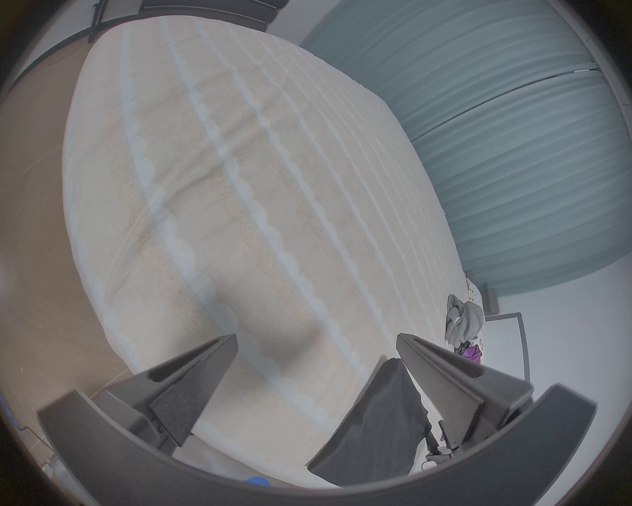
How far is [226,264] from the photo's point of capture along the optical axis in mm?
131

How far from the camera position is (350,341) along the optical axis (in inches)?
7.59

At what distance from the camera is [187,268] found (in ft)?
0.36

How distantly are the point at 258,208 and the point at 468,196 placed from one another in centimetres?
166.1

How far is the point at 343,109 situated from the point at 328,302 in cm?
45.9

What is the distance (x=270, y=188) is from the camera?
0.574ft

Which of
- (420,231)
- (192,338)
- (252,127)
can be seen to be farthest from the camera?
(420,231)

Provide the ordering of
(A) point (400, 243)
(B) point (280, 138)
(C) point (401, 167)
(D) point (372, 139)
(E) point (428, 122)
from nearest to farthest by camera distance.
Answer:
(B) point (280, 138) → (A) point (400, 243) → (D) point (372, 139) → (C) point (401, 167) → (E) point (428, 122)

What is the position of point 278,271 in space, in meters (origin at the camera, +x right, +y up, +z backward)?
(-0.034, -0.017, -0.159)

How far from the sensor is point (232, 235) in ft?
0.46

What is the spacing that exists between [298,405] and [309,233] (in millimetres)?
178

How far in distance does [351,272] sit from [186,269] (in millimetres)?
181

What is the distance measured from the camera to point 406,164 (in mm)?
607

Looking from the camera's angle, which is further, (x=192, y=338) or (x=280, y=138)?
(x=280, y=138)

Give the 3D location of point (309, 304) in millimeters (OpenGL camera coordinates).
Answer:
(-7, -51, -171)

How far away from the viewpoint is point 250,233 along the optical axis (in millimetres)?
150

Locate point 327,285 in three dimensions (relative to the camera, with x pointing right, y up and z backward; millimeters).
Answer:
(12, -37, -192)

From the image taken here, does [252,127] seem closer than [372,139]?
Yes

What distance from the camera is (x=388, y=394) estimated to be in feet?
0.62

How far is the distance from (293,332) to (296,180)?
0.17 meters

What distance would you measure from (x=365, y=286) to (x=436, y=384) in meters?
0.18

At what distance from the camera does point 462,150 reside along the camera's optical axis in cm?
97.2

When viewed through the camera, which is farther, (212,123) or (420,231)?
(420,231)
